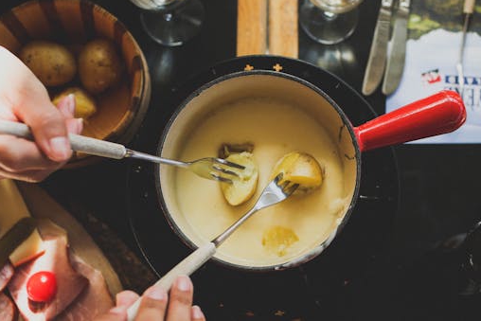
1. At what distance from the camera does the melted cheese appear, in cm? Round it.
around 72 centimetres
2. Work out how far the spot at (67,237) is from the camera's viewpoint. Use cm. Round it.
around 80 centimetres
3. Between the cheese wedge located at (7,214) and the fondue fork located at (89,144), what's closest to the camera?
the fondue fork
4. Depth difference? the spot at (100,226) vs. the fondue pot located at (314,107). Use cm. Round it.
around 12 centimetres
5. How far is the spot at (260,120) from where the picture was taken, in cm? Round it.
around 72 centimetres
